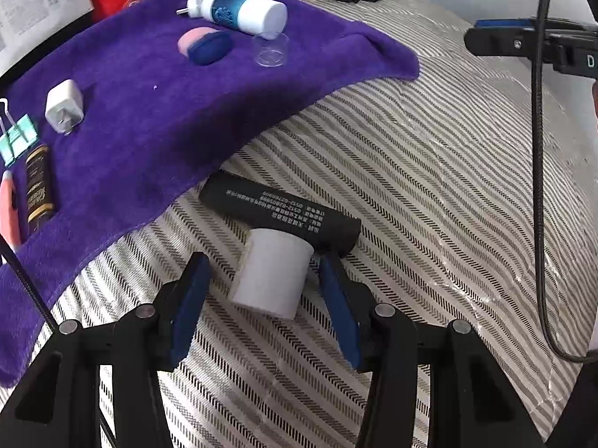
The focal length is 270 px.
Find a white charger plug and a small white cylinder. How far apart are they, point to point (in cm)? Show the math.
White charger plug: at (64, 105), depth ≈ 15.3 cm
Small white cylinder: at (269, 280), depth ≈ 9.8 cm
Difference across the image ≈ 17.7 cm
Depth difference = 15.3 - 9.8 = 5.5 cm
Straight-line distance = √(difference across the image² + depth difference²) = √(17.7² + 5.5²) = 18.5 cm
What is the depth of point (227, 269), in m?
0.12
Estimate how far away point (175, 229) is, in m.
0.13
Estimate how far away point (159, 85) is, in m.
0.18
